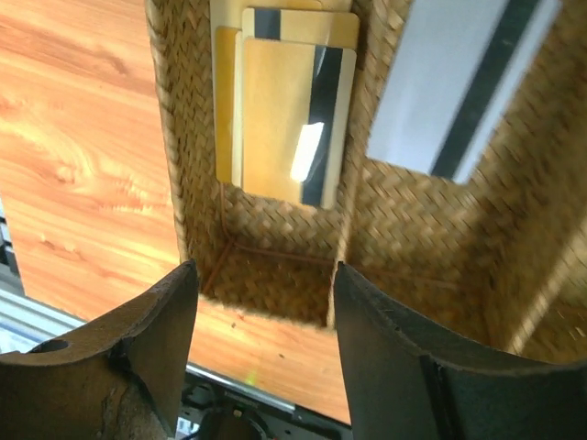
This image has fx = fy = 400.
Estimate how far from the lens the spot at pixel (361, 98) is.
The camera is 20 cm from the spot at pixel (361, 98).
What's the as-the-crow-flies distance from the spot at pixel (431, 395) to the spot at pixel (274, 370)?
30 cm
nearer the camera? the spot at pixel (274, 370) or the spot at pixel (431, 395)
The spot at pixel (431, 395) is closer to the camera.
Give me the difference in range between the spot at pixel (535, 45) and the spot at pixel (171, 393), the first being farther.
The spot at pixel (535, 45) is 7 cm farther back.
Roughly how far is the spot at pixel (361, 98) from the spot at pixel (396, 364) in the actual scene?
About 15 cm apart.
